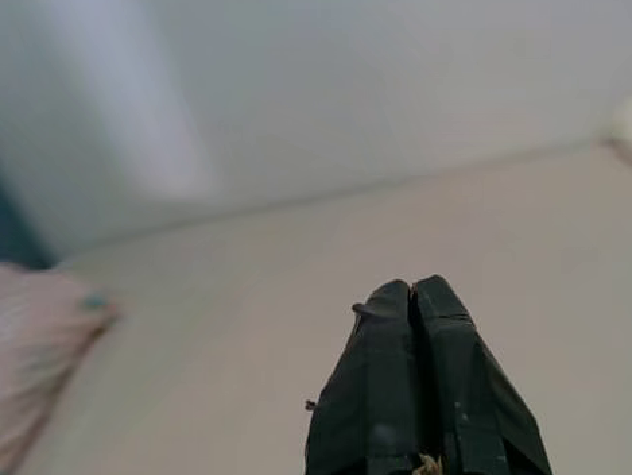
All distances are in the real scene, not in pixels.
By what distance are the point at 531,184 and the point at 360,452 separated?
92.8 centimetres

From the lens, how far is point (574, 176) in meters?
0.891

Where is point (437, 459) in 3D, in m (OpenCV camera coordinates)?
(0.015, 0.027, 0.066)

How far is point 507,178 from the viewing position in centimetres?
94.9

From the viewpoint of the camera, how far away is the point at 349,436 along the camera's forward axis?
6.7 cm

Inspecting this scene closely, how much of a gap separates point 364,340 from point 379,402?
12 mm

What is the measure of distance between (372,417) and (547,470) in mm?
23

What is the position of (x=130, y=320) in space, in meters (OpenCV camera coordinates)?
(-0.315, 0.141, 0.953)

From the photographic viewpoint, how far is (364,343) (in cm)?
7.9

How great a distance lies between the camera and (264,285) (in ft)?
2.961

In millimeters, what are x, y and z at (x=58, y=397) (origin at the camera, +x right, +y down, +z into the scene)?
(-385, 240, 849)

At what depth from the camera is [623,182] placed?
32.92 inches

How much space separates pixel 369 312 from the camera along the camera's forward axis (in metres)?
0.087

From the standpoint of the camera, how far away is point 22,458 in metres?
0.752

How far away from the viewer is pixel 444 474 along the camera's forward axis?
6.4 centimetres

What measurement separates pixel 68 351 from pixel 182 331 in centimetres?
18.0

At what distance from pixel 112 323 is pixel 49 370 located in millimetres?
142

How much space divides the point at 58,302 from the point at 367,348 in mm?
936
